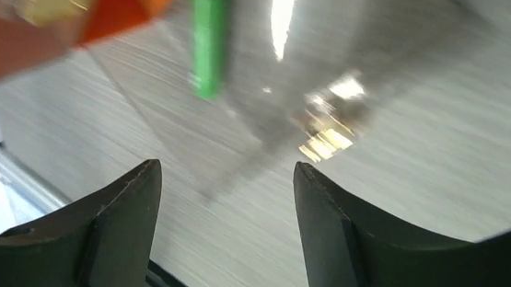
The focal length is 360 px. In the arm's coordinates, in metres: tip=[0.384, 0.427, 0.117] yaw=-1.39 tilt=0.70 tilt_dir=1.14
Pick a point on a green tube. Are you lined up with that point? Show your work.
Green tube: at (209, 3)
Spot straight below the gripper: (316, 94)
Gap right in the picture ≈ -0.064 m
Gap up in the picture ≈ 0.049 m
Picture right, in the arm's axes = (cos(yaw), sin(yaw)) = (cos(-1.39), sin(-1.39)) = (0.180, -0.984)
Picture up, in the arm's axes = (-sin(yaw), cos(yaw)) = (0.984, 0.180)
Move = gap right × picture right + gap up × picture up = -0.064 × (0.180, -0.984) + 0.049 × (0.984, 0.180) = (0.037, 0.072) m
New position = tip + move = (0.384, 0.427) + (0.037, 0.072) = (0.421, 0.499) m
Length of the move = √(0.037² + 0.072²) = 0.081 m
Lined up (within 0.02 m)? 0.081 ≥ 0.02, so no
